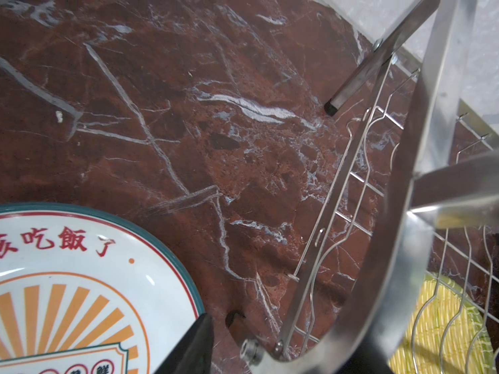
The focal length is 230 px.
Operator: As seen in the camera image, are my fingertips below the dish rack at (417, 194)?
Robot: Yes.
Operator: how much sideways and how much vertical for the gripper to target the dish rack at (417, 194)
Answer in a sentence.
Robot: Lining the jaws up with the dish rack requires a translation of 4.4 centimeters right and 5.9 centimeters up.
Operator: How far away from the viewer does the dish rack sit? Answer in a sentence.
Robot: The dish rack appears at a camera distance of 6.8 centimeters.
